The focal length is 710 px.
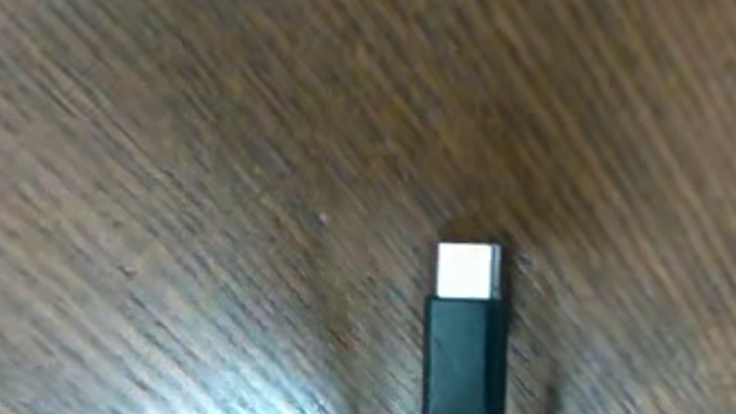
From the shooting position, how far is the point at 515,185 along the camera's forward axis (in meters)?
0.089

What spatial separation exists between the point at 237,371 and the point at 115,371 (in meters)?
0.016

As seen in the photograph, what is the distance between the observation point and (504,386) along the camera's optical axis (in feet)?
0.297

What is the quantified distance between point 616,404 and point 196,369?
0.060 metres

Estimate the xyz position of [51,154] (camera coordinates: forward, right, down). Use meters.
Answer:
(0.089, -0.036, -0.006)

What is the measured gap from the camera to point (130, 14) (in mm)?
83

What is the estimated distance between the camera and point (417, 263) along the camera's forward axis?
0.092 metres

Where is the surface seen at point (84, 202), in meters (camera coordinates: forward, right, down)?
(0.091, -0.034, 0.000)

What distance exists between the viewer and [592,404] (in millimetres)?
100

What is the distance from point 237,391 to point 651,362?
5.8cm

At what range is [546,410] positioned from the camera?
3.94 inches

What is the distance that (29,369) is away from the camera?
0.323ft

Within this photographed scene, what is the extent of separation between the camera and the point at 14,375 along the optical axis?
9.9 centimetres

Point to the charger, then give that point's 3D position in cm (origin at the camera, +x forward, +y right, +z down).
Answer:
(465,334), at (8.8, 1.2, 1.6)
